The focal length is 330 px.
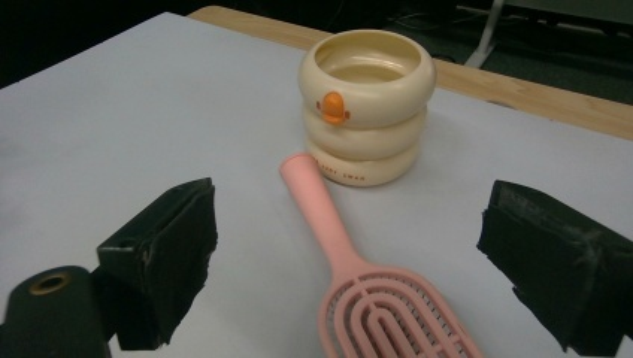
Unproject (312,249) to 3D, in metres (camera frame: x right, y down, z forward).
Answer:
(-0.002, 0.054, 0.245)

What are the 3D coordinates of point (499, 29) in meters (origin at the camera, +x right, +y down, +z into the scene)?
(0.990, -0.808, 1.739)

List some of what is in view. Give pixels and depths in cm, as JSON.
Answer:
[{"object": "cream holder", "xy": [368, 105], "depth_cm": 22.0}]

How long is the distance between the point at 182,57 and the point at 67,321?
0.467m

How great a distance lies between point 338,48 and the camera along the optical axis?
266 millimetres

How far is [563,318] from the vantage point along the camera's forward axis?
0.226 feet

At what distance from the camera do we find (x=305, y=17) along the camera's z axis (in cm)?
151.6

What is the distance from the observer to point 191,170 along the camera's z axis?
0.305 meters

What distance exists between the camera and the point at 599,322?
2.53 inches

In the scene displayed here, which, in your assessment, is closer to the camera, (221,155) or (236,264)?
(236,264)

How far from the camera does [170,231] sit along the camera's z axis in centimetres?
6.9

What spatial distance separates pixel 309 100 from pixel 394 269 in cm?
13.0

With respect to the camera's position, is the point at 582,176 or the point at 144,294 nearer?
the point at 144,294

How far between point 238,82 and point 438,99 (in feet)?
0.778

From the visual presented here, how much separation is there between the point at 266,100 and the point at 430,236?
233 mm

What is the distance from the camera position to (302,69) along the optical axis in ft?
0.781

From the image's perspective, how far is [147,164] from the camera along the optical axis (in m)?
0.314

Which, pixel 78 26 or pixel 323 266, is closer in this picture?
pixel 323 266
